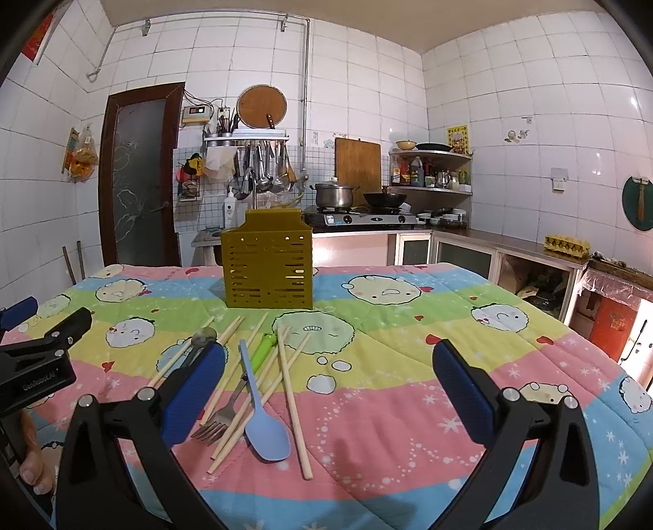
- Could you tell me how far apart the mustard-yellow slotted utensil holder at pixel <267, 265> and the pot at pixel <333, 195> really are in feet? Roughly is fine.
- Taking depth into account, the mustard-yellow slotted utensil holder at pixel <267, 265> and the pot at pixel <333, 195> are 4 feet apart.
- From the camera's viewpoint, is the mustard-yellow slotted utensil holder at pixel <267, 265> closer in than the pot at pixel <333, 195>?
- yes
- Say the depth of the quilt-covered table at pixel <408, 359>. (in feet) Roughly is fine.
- Seen from the camera, the quilt-covered table at pixel <408, 359> lies at a depth of 1 foot.
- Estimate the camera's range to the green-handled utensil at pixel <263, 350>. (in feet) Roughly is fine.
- The distance between the lens and the green-handled utensil at pixel <263, 350> is 1 foot.
